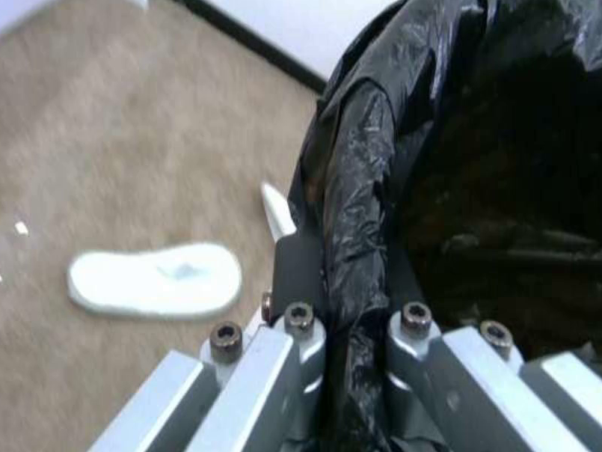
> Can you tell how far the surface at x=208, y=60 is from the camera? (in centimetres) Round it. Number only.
102
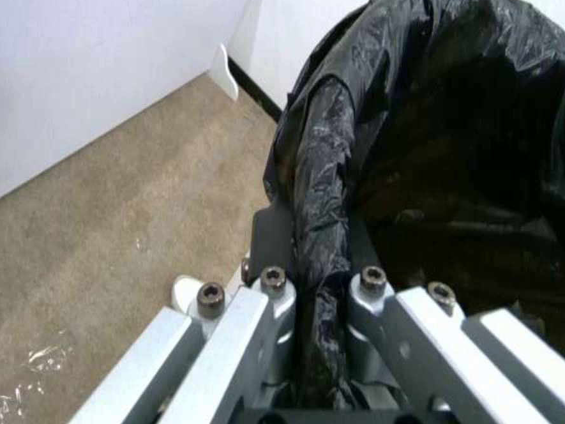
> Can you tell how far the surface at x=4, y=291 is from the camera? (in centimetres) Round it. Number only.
48
